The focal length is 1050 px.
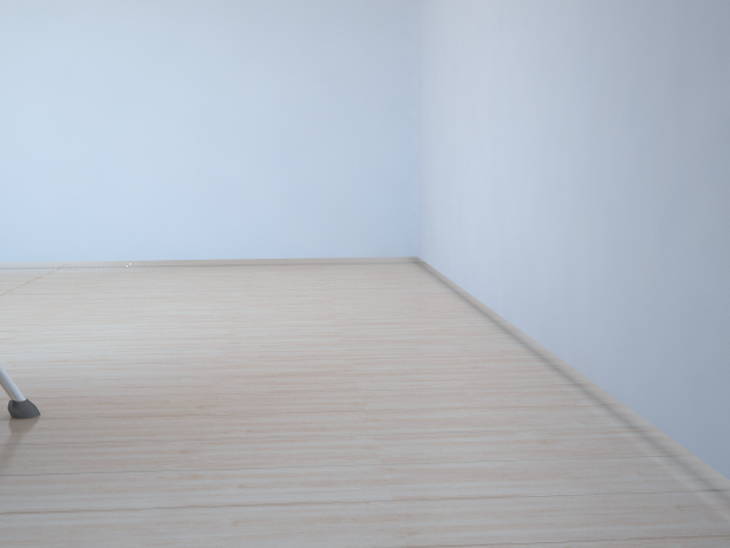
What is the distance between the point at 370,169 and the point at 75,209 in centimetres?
191

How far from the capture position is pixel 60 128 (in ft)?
21.9

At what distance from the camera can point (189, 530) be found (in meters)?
1.87

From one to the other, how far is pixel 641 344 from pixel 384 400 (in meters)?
0.74

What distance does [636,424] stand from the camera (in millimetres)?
2550

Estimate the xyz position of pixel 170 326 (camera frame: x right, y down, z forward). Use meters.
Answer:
(-0.79, 0.21, 4.26)

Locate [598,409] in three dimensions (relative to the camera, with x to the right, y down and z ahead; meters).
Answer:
(0.62, 0.36, 2.77)

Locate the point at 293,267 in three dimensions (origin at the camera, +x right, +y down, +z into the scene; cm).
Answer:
(-45, -4, 666)

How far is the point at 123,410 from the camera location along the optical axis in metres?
2.80

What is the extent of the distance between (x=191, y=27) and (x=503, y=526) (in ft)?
17.6

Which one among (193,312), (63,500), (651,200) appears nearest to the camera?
(63,500)

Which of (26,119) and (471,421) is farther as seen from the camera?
(26,119)

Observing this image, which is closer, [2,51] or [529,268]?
[529,268]

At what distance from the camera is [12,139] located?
6649 millimetres

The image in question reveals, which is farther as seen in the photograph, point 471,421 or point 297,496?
point 471,421

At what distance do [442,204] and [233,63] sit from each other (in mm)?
1842

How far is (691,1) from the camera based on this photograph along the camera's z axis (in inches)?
85.4

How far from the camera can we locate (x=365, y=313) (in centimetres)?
458

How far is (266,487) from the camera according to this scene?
6.96ft

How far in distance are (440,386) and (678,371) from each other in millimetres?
930

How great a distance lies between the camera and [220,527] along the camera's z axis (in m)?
1.89

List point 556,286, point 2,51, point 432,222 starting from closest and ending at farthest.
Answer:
point 556,286 < point 432,222 < point 2,51

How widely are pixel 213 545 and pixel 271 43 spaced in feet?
17.3
